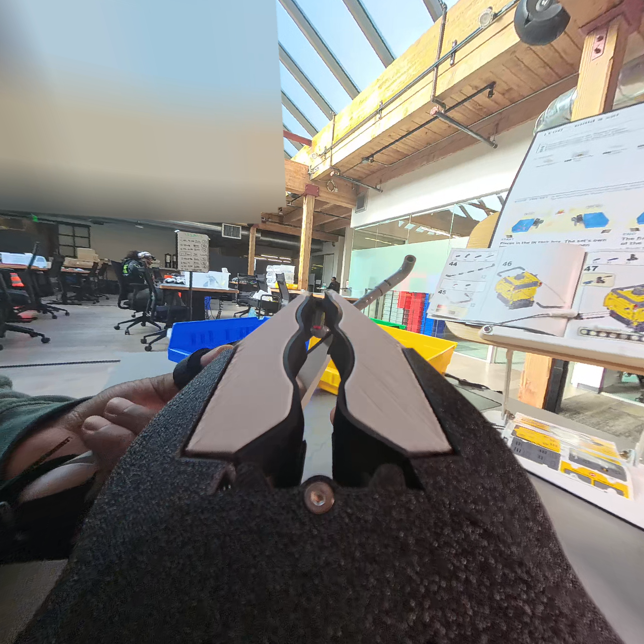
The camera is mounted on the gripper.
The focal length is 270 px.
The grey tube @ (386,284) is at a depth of 180 millimeters.
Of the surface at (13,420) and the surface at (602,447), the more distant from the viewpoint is the surface at (602,447).
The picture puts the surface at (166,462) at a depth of 61 millimeters.
